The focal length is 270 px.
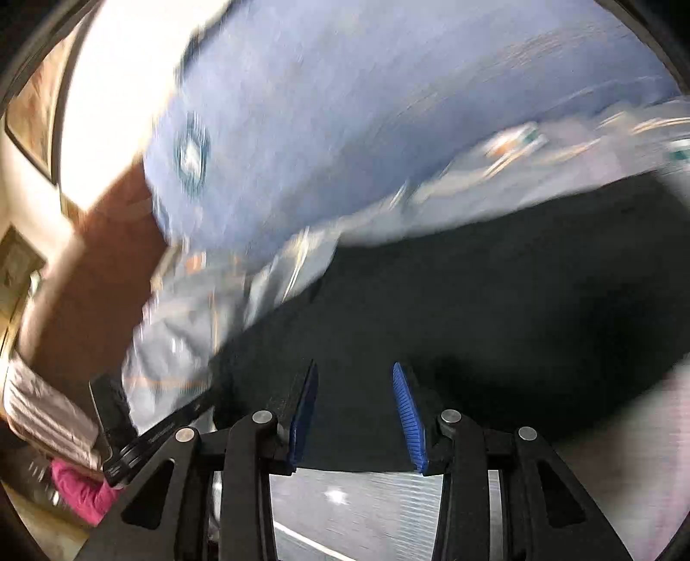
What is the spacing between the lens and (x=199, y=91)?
32.2cm

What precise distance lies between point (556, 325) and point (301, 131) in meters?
0.385

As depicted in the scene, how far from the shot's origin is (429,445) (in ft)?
0.227

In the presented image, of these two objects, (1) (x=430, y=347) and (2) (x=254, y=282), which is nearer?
(1) (x=430, y=347)

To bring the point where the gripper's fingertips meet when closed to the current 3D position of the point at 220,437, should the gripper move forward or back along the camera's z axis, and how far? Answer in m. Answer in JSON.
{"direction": "back", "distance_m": 0.058}

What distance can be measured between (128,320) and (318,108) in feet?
2.106

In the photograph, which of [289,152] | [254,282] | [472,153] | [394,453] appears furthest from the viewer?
[254,282]

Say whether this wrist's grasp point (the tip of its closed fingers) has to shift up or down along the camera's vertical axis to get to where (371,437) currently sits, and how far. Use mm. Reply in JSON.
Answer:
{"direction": "down", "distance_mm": 57}

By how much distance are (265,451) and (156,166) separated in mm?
687

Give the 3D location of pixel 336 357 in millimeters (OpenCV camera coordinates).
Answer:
(-12, 50, 210)

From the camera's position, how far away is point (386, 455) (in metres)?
0.146

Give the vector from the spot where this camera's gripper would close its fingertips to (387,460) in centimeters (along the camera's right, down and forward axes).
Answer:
(2.1, 6.6, 1.4)

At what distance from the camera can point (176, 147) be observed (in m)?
0.408

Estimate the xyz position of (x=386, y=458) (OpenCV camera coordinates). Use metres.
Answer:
(0.022, 0.102, 0.145)

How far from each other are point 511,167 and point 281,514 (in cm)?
38.8

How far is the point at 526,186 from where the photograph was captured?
179 millimetres

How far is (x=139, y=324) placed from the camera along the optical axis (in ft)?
1.688

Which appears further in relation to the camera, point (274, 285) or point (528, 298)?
point (274, 285)

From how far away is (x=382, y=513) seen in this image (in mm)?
125

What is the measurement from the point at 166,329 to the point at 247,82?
466 mm

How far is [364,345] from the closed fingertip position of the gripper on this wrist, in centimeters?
7.0

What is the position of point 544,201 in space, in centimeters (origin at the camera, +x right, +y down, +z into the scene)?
(14.7, -7.2, 15.4)

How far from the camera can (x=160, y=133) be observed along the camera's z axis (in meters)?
0.402

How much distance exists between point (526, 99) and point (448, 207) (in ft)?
0.674

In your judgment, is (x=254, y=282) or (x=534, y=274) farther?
(x=254, y=282)

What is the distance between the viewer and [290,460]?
66mm

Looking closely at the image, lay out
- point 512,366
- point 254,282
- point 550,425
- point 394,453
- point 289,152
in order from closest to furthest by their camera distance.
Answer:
point 550,425
point 512,366
point 394,453
point 289,152
point 254,282
